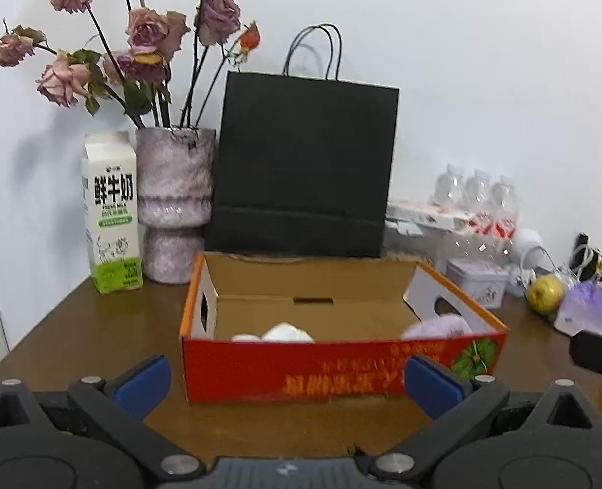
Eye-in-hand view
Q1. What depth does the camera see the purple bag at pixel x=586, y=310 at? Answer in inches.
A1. 18.1 inches

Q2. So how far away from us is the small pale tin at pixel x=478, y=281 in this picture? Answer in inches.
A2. 22.1 inches

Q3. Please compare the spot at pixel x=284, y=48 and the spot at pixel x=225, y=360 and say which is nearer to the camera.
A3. the spot at pixel x=225, y=360

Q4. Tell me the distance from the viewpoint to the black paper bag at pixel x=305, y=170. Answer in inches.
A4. 20.7 inches

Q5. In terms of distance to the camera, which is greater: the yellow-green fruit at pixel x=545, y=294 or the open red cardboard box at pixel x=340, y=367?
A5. the yellow-green fruit

